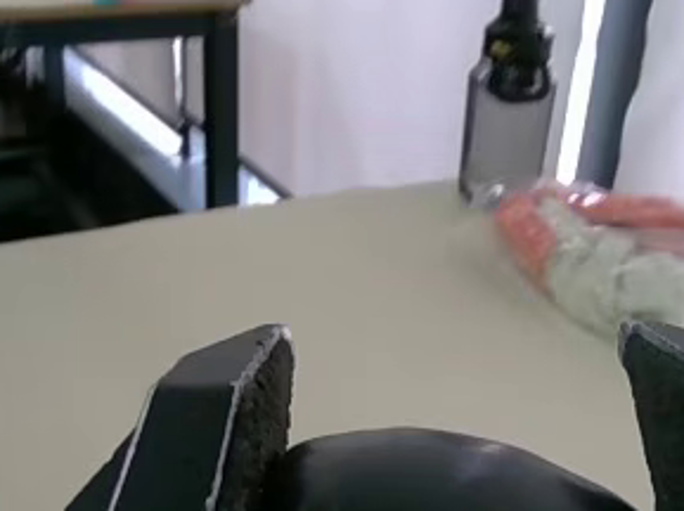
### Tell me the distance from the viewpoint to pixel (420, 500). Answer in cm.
roughly 7.5 centimetres

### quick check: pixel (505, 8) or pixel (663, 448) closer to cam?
pixel (663, 448)

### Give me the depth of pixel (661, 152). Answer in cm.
roughly 108.8 centimetres

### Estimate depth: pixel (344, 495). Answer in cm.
roughly 7.6 centimetres

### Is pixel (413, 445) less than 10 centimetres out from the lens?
yep

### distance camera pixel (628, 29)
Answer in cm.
roughly 109.3 centimetres

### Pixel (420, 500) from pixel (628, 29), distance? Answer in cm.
roughly 110.9 centimetres

